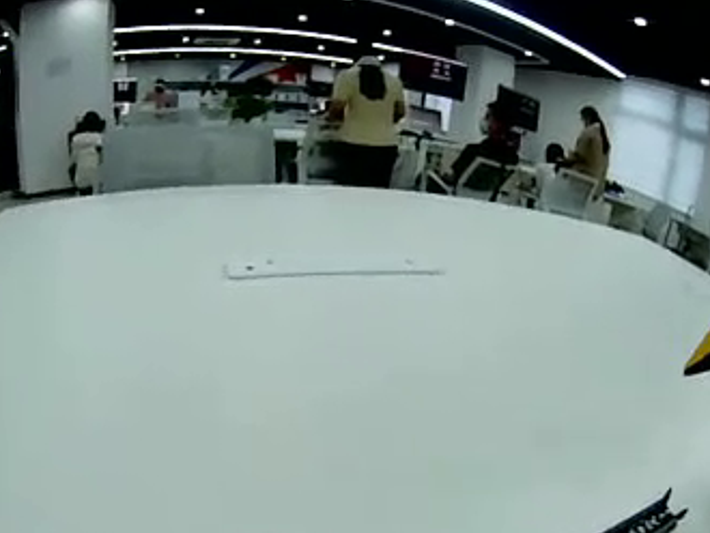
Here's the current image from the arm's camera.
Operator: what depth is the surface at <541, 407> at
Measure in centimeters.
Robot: 35.4
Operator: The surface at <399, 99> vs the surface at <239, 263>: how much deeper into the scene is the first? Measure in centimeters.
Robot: 268.2
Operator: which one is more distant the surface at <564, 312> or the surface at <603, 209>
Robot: surface at <603, 209>
